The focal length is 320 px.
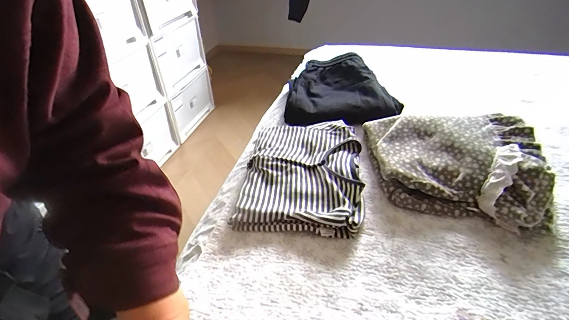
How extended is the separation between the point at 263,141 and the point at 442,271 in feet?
1.31

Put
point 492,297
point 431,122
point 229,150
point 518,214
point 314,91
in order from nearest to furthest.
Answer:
1. point 492,297
2. point 518,214
3. point 431,122
4. point 314,91
5. point 229,150

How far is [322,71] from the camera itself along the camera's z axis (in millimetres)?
916

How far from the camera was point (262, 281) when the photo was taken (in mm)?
443

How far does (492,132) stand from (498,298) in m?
0.32

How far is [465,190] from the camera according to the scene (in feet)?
1.71

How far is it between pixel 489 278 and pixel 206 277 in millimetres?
397

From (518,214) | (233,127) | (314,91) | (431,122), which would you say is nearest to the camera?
(518,214)

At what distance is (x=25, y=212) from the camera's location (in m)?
0.44

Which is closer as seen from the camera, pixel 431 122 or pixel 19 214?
pixel 19 214

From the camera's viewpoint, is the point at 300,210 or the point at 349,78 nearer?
the point at 300,210

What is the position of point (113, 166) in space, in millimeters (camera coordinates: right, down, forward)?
(-147, 5, 272)

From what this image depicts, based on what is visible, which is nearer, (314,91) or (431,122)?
(431,122)

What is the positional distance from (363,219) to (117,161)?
1.238 ft

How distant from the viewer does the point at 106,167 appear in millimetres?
269

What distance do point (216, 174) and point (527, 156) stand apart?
1.34 m

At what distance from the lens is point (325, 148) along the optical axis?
64.0cm

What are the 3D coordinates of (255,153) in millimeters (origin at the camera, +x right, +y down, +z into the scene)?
(-56, -12, 624)

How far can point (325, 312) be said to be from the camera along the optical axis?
40.8 centimetres

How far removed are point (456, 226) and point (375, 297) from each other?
0.631 feet

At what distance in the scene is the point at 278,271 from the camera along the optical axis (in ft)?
1.49

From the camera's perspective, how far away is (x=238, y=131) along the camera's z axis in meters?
1.82

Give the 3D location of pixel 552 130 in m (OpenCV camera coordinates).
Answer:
(0.613, -0.068, 0.737)
